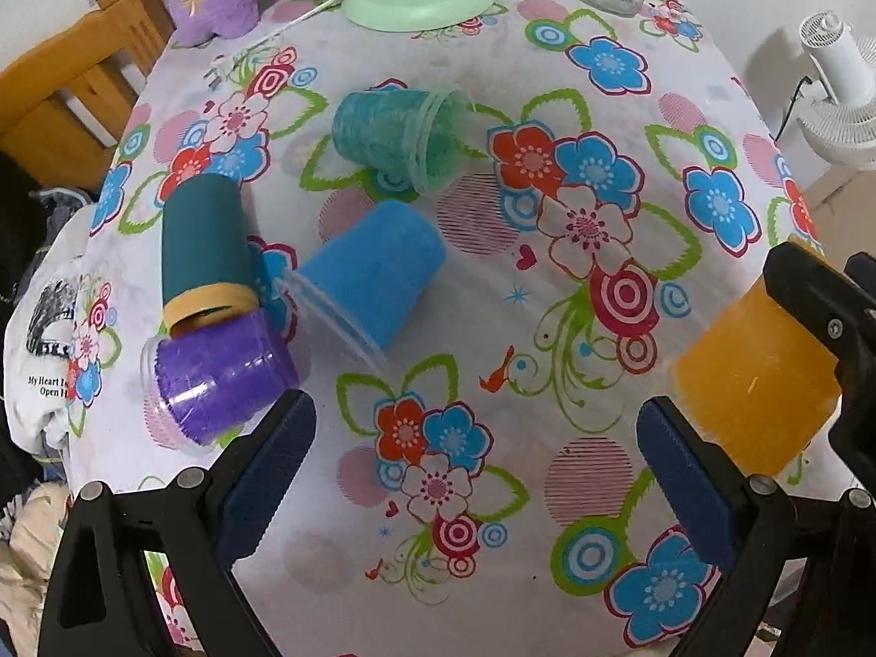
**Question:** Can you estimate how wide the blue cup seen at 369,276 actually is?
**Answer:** 5.6 centimeters

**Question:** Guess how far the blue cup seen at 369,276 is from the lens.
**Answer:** 19.7 centimeters

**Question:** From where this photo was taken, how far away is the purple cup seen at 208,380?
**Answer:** 17.4 centimeters

